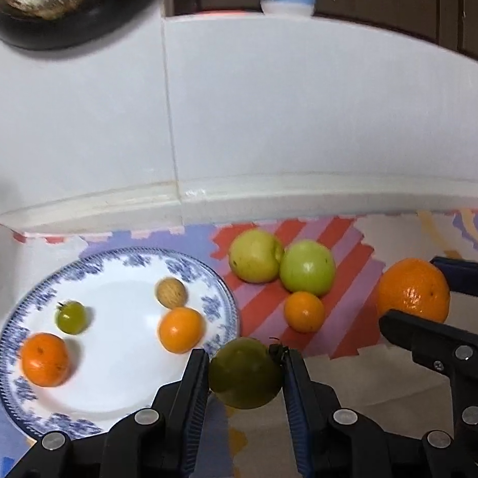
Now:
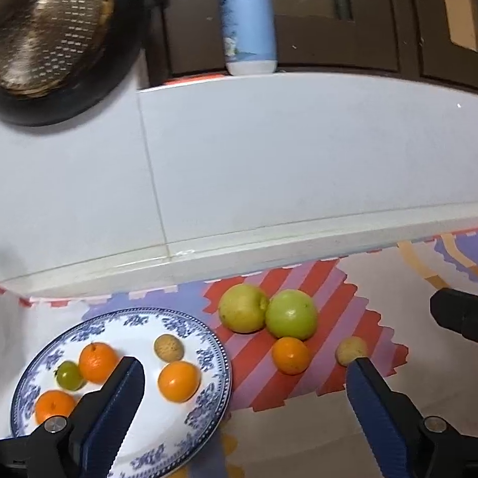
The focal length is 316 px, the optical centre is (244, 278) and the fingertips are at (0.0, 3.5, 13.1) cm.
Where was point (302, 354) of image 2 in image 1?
[317, 311]
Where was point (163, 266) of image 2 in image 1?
[170, 205]
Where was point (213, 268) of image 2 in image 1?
[225, 212]
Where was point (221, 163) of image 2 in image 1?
[245, 102]
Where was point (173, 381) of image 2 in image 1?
[175, 329]
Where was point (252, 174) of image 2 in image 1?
[276, 118]
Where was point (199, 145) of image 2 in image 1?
[223, 81]
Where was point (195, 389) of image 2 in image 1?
[198, 339]
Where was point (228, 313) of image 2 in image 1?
[239, 260]
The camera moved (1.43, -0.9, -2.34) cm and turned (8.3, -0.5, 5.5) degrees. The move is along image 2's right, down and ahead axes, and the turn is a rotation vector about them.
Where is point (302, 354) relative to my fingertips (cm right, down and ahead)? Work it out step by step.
In image 1: (317, 311)
Lens distortion: small
With the camera's turn undone = (317, 311) rotated by (-8.3, 0.5, -5.5) degrees = (327, 351)
Shift in x = 327 - 302 = 25 px
Pixels from centre = 327 - 244 = 83 px
Depth = (focal length * move right - pixels from centre * move ahead) / shift = (316 * 1.43 - 83 * (-2.34)) / 25 = (451.88 - (-194.22)) / 25 = 646.1 / 25 = 25.8 cm
Right of the camera ~ 4.9 cm
Down from the camera ~ 6.4 cm
Offset = (right, down, depth) - fingertips = (4.9, 6.4, 25.8) - (0.0, 3.5, 13.1) = (4.9, 2.9, 12.7) cm
Between the fingers? no
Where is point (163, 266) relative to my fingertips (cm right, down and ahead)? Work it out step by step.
In image 1: (170, 205)
Lens distortion: small
With the camera's turn undone = (170, 205) rotated by (-8.3, 0.5, -5.5) degrees = (170, 259)
Shift in x = 170 - 163 = 7 px, too small to triangulate
Depth ~ 37.5 cm
Right of the camera ~ -9.9 cm
Down from the camera ~ -1.4 cm
Offset = (right, down, depth) - fingertips = (-9.9, -1.4, 37.5) - (0.0, 3.5, 13.1) = (-9.9, -4.9, 24.4) cm
Between the fingers? no
